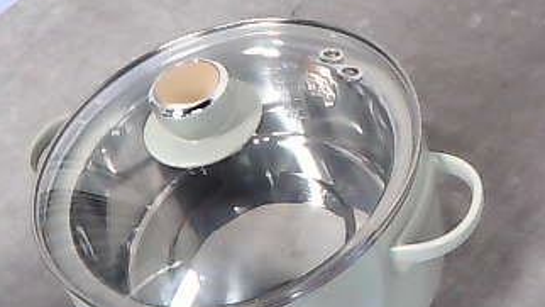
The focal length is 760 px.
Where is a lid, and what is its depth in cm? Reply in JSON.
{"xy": [143, 211], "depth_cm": 52.1}
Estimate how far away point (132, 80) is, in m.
0.476
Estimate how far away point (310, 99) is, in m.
0.505
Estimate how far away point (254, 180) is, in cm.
56.1
